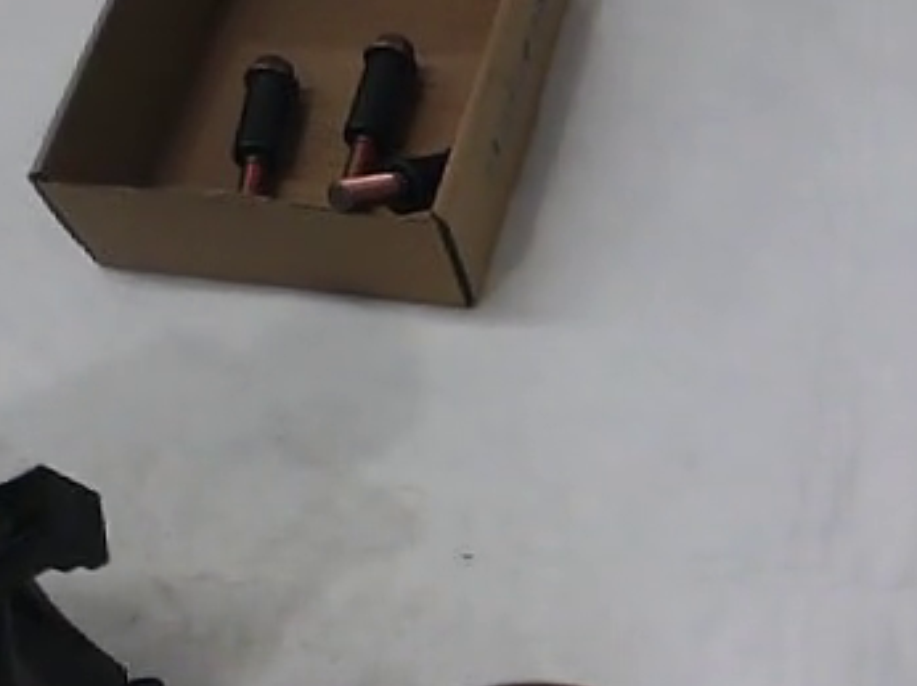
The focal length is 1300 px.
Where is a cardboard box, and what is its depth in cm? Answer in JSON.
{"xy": [255, 234], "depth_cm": 44.2}
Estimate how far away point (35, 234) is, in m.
0.501
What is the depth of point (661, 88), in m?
0.482
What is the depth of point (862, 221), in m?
0.442
